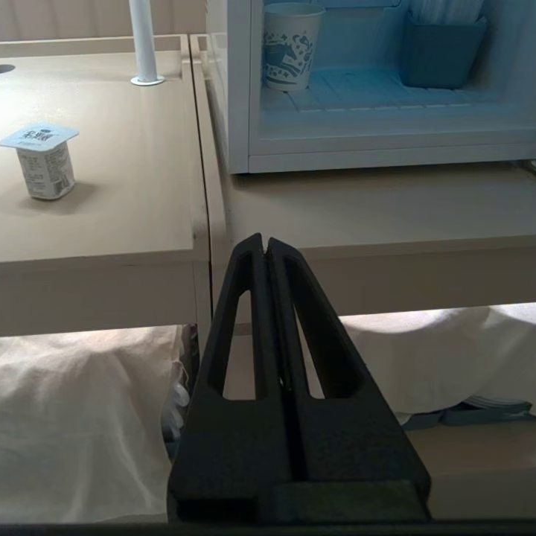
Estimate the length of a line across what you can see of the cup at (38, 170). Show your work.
Physical size ≈ 7.9 cm
Edge pixels: (38, 123), (38, 199)
Size in the image = 199 − 123 = 76 px
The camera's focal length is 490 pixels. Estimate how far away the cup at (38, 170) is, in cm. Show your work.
Distance = focal length × physical size ÷ size in the image = 490 × 7.9 ÷ 76 = 50.9 cm
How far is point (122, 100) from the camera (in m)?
0.755
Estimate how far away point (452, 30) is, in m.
0.569
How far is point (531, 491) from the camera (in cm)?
87.3
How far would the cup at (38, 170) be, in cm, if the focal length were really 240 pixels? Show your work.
Distance = focal length × physical size ÷ size in the image = 240 × 7.9 ÷ 76 = 24.9 cm
